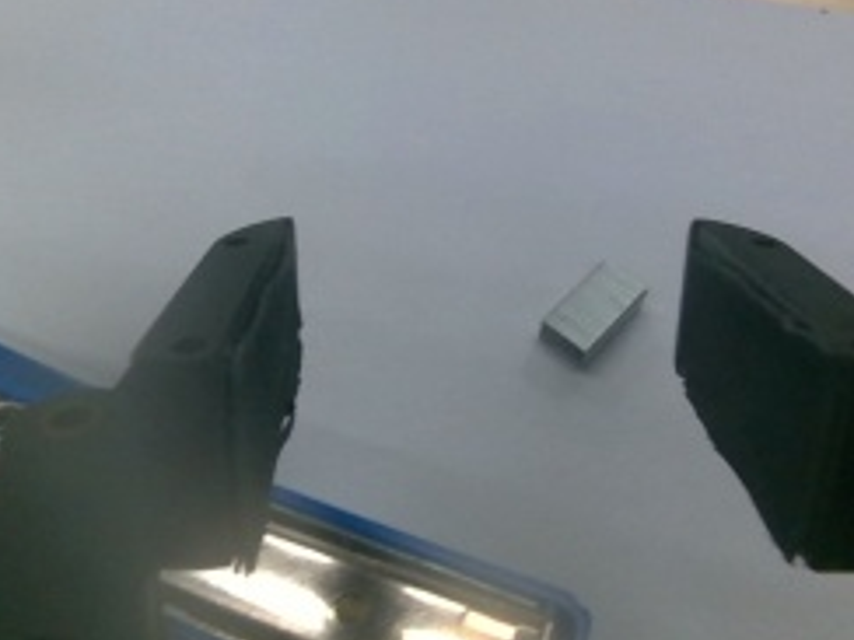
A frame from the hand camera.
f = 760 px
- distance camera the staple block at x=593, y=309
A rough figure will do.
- 17 centimetres
